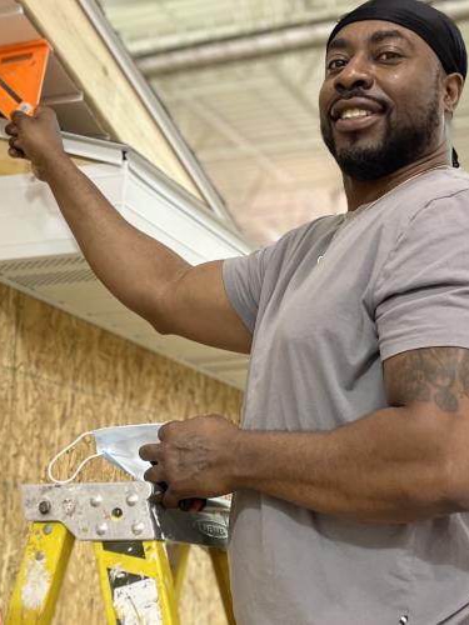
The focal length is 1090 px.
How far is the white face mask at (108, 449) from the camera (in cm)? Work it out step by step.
Edges: (45, 468), (151, 464)
Physical size ~ 20.6 cm
Size in pixels = sqrt((151 - 45)**2 + (468 - 464)**2) = 106 px
Distance = focal length * physical size / size in pixels = 1090 * 20.6 / 106 = 211.8 cm
